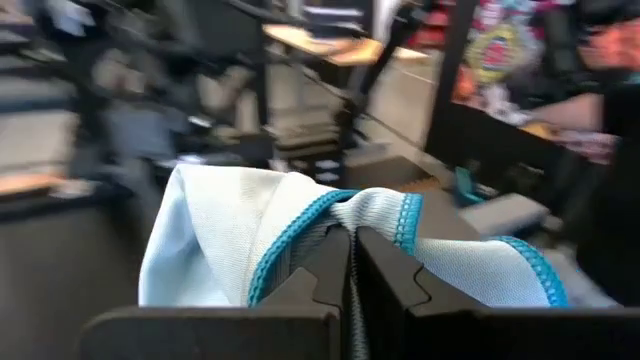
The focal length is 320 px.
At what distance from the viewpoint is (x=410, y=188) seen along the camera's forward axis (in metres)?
2.511

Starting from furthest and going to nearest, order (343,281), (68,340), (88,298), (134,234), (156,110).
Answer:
(134,234)
(88,298)
(68,340)
(156,110)
(343,281)

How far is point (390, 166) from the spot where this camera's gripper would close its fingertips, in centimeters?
276.5

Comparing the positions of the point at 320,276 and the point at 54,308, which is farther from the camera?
the point at 54,308

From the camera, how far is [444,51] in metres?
2.511

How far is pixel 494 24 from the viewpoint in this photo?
2.105 metres

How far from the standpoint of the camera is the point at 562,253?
81.2cm

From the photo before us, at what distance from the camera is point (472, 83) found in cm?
236.0

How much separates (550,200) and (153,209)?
2.376 m

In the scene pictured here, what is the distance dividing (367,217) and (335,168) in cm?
84.5

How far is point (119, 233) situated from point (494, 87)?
2374 mm

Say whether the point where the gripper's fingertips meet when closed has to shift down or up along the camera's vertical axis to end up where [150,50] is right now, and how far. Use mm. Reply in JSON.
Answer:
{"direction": "up", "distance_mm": 129}

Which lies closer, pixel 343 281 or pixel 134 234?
pixel 343 281

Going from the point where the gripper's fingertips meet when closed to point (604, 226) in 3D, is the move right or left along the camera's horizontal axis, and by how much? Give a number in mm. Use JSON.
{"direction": "right", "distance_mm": 591}

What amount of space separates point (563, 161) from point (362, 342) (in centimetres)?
234.8

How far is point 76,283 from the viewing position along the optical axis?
1.645ft

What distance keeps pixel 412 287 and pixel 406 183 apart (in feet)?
8.477

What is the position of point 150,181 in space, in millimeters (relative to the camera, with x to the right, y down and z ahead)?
(-157, -2, 293)

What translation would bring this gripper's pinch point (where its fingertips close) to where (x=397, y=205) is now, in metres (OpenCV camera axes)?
(0.014, -0.012, -0.005)

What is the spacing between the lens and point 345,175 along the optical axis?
3.218 feet

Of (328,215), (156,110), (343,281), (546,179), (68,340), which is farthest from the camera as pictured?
(546,179)

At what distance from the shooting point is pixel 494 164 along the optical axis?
2.347 m

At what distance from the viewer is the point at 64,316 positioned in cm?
45.3

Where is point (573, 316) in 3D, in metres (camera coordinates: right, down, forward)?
(0.027, 0.014, 0.035)

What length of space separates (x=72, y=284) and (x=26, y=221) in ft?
0.764

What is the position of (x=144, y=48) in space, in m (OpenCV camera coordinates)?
(-0.149, -0.113, 0.268)

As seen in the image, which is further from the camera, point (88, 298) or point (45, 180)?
point (45, 180)
